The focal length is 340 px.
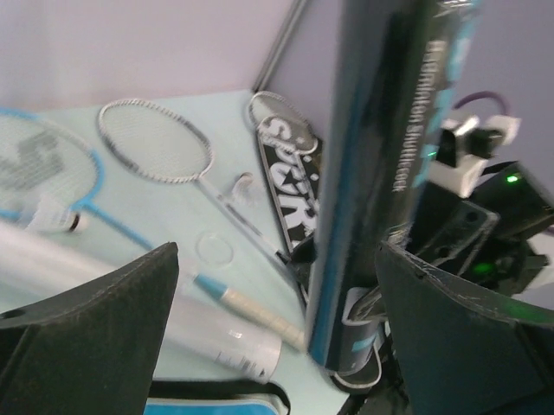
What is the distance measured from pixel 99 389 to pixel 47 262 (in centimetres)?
37.9

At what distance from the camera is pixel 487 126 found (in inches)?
10.23

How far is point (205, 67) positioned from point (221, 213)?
15.94 inches

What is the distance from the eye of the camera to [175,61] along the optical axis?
2.425 ft

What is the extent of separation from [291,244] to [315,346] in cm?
35.7

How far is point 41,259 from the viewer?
38.7 centimetres

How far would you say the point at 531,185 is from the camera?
28.2cm

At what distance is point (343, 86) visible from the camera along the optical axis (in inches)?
7.01

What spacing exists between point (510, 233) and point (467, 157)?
0.310 ft

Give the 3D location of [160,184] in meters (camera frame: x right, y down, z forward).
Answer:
(-0.216, -0.046, 0.610)

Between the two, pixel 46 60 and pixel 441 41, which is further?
pixel 46 60

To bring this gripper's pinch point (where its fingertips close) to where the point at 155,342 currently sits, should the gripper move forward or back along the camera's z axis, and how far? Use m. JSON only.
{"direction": "back", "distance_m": 0.028}

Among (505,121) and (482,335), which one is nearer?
(482,335)

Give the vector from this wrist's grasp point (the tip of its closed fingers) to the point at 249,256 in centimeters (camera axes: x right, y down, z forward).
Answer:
(-5.2, 6.4, 45.1)

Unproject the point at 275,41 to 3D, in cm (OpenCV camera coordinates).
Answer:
(-1.2, -46.6, 93.1)

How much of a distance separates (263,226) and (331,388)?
0.988 ft

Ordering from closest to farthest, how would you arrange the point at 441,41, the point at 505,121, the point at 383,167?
the point at 441,41
the point at 383,167
the point at 505,121

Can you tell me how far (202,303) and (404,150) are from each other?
40.9 cm

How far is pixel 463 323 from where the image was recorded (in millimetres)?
78

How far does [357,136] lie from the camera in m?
0.181

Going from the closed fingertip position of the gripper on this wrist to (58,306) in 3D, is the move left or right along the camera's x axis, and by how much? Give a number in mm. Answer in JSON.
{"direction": "left", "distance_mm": 51}

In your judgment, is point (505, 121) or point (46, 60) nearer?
point (505, 121)

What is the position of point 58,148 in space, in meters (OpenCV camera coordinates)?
(-0.369, -0.103, 0.557)

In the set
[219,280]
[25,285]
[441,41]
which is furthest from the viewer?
[219,280]

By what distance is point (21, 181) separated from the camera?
1.612 ft

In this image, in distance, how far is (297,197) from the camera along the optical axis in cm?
74.9

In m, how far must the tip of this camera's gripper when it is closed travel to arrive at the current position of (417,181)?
0.099
